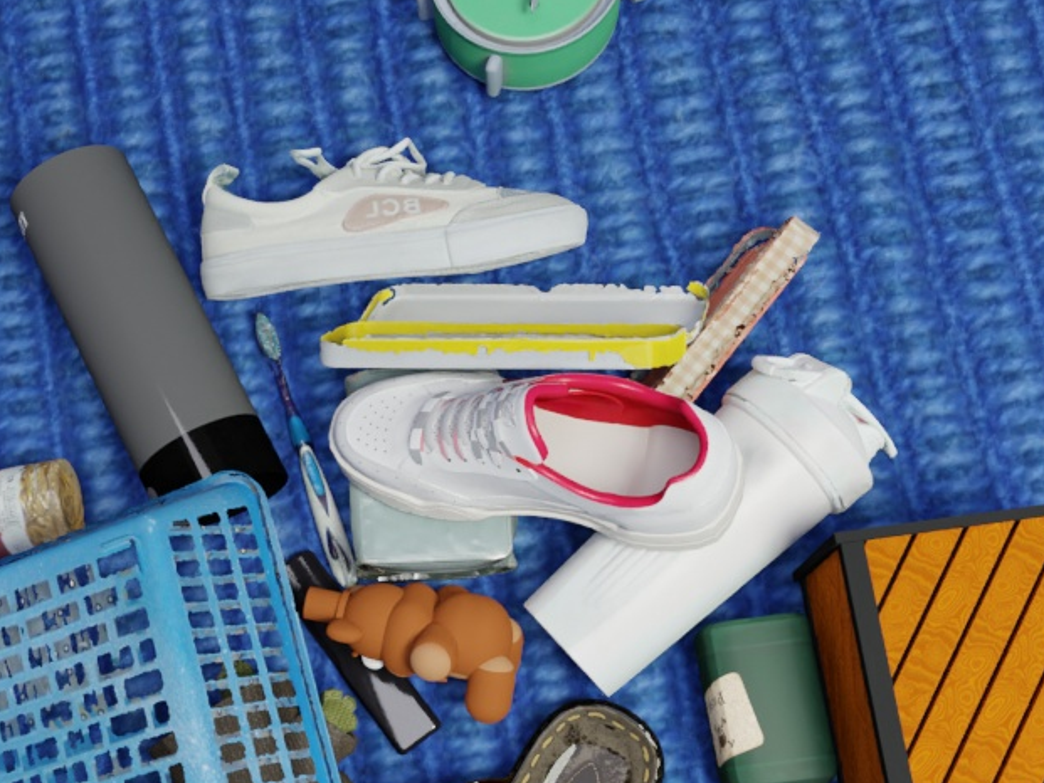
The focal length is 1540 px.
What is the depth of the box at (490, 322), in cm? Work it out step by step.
Edges: (335, 327), (700, 327)
Real size parallel to the image plane ≈ 21.2 cm
Size in pixels = 700 − 335 = 365 px
Distance = focal length × real size / size in pixels = 1540 × 21.2 / 365 = 89.4 cm
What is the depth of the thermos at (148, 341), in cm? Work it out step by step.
Edges: (90, 146), (268, 493)
Real size parallel to the image plane ≈ 24.4 cm
Size in pixels = √((268 − 90)² + (493 − 146)²) = 390 px
Distance = focal length × real size / size in pixels = 1540 × 24.4 / 390 = 96.3 cm
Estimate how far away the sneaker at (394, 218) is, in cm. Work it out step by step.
Edges: (202, 255), (586, 211)
Real size parallel to the image plane ≈ 23.9 cm
Size in pixels = √((586 − 202)² + (255 − 211)²) = 387 px
Distance = focal length × real size / size in pixels = 1540 × 23.9 / 387 = 95.1 cm
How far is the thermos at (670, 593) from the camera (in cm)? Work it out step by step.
Edges: (851, 380), (571, 659)
Real size parallel to the image plane ≈ 22.6 cm
Size in pixels = √((851 − 571)² + (659 − 380)²) = 395 px
Distance = focal length × real size / size in pixels = 1540 × 22.6 / 395 = 88.1 cm
